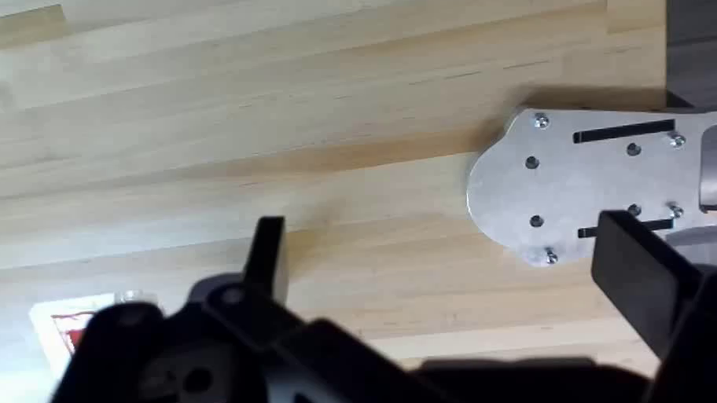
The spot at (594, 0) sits 21 inches from the camera.
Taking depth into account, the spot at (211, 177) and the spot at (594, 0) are 17 inches apart.
